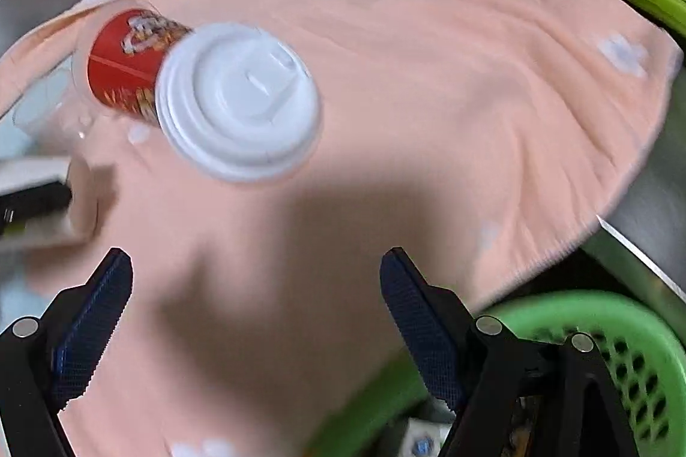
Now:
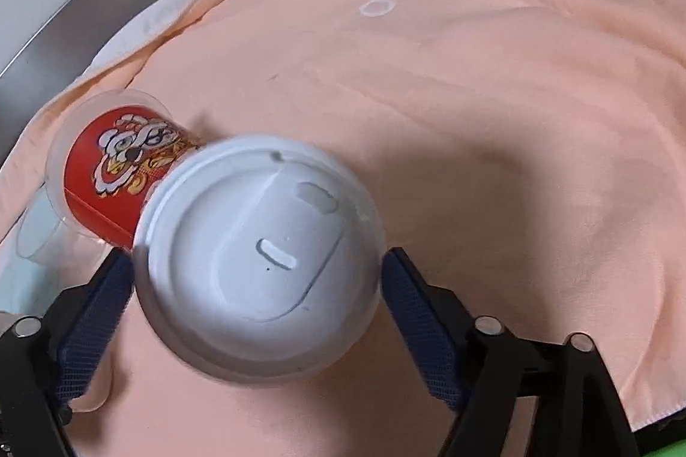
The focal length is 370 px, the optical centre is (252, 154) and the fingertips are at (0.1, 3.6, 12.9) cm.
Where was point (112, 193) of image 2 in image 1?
[139, 52]
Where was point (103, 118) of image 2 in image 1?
[127, 12]
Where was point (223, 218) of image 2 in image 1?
[226, 58]
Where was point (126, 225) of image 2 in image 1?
[150, 70]
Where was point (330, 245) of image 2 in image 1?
[290, 85]
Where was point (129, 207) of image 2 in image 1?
[153, 58]
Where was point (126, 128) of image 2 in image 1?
[148, 18]
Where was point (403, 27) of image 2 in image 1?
out of view
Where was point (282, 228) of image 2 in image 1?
[261, 69]
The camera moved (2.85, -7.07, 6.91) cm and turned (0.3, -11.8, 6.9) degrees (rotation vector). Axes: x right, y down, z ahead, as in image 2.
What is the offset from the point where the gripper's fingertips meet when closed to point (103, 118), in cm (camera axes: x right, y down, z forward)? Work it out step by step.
Match in image 1: (127, 12)
Lens distortion: too large to triangulate
Estimated depth ≈ 17.5 cm
Right of the camera ≈ -7.5 cm
Down from the camera ≈ -1.8 cm
Offset = (right, down, depth) − fingertips = (-7.5, -1.8, 17.5) − (0.1, 3.6, 12.9) = (-7.6, -5.4, 4.6) cm
Between the fingers? no
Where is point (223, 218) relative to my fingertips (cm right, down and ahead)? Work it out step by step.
Match in image 1: (226, 58)
Lens distortion: small
Corrected for the turn = (226, 58) rotated by (-0.3, 11.8, -6.9) degrees = (291, 59)
Disparity in y = 59 − 218 = -159 px
Pixels from centre = 59 − 154 = -95 px
Depth = (focal length × move down − pixels from centre × move ahead) ÷ disparity = (370 × (-7.07) − (-95) × 6.91) ÷ (-159) = (-2615.9 − (-656.45)) ÷ (-159) = -1959.45 ÷ (-159) = 12.3 cm
Right of the camera = (x − centre x) × depth ÷ focal length = (223 − 252) × 12.3 ÷ 370 = -1.0 cm
Down from the camera = (y − centre y) × depth ÷ focal length = (218 − 154) × 12.3 ÷ 370 = 2.1 cm
Offset = (right, down, depth) − fingertips = (-1.0, 2.1, 12.3) − (0.1, 3.6, 12.9) = (-1.1, -1.5, -0.6) cm
Between the fingers? maybe
